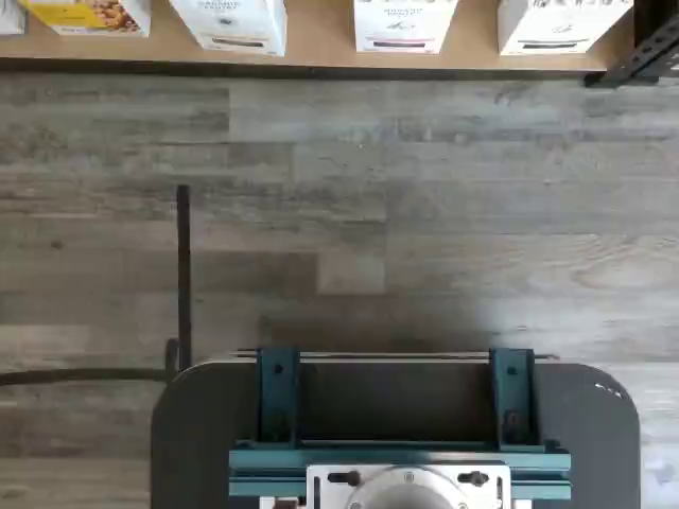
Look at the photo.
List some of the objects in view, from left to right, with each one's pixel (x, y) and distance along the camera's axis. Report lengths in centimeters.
- white carton: [255, 27]; 82.1 cm
- white carton: [380, 25]; 81.1 cm
- white carton: [524, 27]; 80.1 cm

